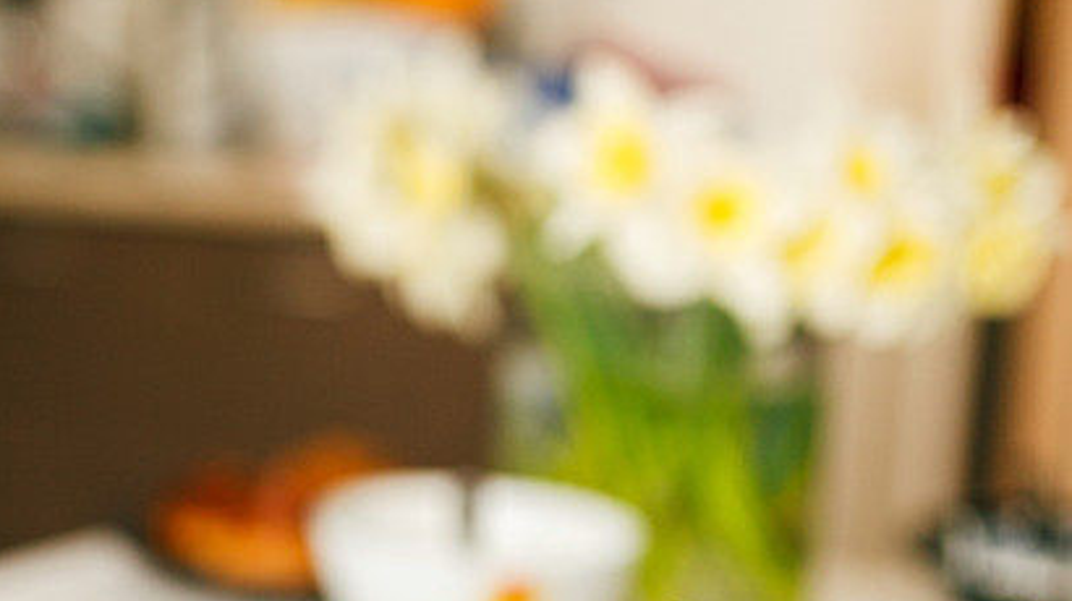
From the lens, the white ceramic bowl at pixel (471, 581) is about one hundred two centimetres away.
